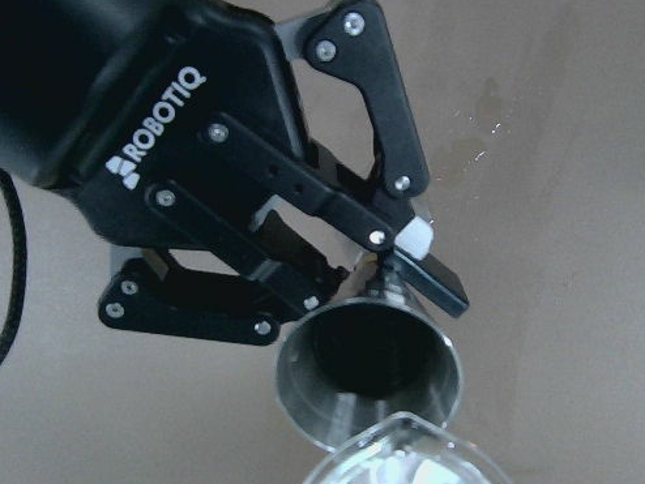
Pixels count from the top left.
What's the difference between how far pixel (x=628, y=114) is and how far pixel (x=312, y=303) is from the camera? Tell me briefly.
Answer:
The range offset of pixel (x=628, y=114) beyond pixel (x=312, y=303) is 18.7 centimetres.
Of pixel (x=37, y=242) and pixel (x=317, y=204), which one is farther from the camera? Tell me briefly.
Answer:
Comparing pixel (x=37, y=242) and pixel (x=317, y=204), the more distant object is pixel (x=37, y=242).
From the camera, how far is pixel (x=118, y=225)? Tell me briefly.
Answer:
The camera is separated from pixel (x=118, y=225) by 18.7 centimetres.
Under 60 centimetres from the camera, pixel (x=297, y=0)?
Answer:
yes
